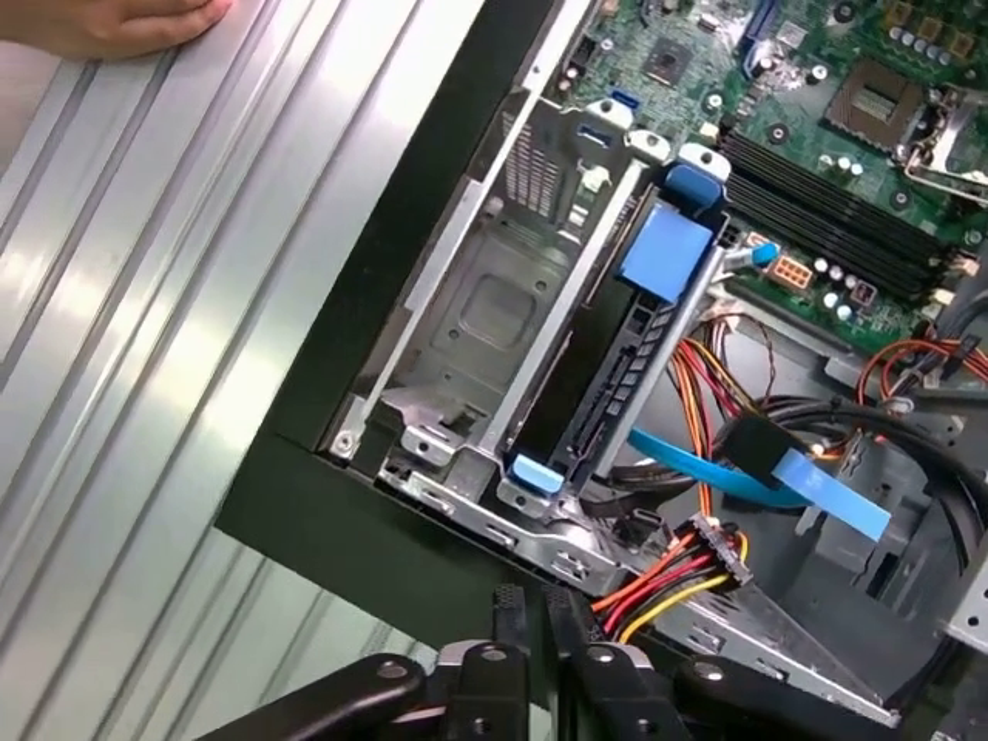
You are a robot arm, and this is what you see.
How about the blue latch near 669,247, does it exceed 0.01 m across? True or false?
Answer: true
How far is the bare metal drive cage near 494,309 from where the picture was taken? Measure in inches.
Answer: 14.1 in
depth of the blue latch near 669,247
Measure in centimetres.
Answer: 19.7 cm
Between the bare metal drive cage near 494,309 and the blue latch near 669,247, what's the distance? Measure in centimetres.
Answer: 17.0 cm
